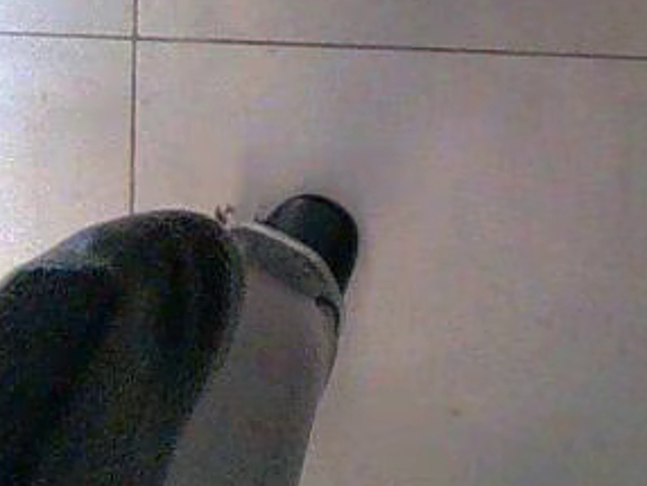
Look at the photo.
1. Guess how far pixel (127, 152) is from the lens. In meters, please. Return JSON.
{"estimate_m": 0.625}
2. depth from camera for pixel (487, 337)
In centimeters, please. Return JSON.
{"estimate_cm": 62.9}
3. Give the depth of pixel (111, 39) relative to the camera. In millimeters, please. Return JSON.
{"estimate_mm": 616}
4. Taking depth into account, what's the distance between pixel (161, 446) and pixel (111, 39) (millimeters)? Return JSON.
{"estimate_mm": 561}
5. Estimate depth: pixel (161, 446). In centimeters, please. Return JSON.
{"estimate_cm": 9.1}
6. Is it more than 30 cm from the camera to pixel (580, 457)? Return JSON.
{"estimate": true}
